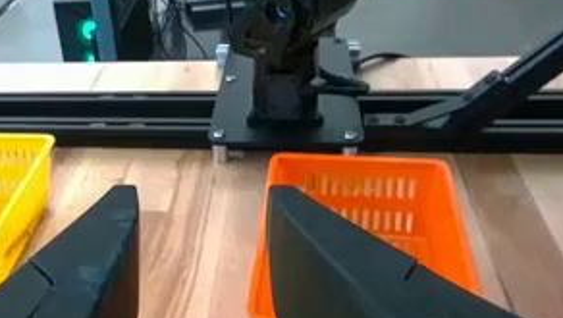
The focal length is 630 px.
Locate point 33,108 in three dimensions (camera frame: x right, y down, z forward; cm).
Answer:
(-25.0, -5.0, 59.9)

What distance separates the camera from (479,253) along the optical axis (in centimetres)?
44.8

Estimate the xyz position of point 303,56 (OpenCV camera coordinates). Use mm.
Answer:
(17, -84, 519)

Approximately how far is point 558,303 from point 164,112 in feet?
1.14

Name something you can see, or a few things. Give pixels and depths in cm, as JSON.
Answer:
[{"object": "orange tray", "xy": [378, 211], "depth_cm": 45.0}]

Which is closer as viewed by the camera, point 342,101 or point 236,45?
point 236,45

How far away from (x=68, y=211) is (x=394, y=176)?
24.5cm

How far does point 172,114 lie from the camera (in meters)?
0.59

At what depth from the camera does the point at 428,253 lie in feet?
1.42

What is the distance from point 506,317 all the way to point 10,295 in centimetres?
5.1

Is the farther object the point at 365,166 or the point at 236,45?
the point at 236,45

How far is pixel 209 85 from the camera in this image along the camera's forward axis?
0.64 m

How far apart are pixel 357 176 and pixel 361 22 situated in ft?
8.88

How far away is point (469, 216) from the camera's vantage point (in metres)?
0.48

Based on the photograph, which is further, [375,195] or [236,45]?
[236,45]

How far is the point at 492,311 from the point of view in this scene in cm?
7.1

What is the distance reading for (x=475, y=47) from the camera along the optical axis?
2770 mm

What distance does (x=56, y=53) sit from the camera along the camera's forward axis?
2.84 m
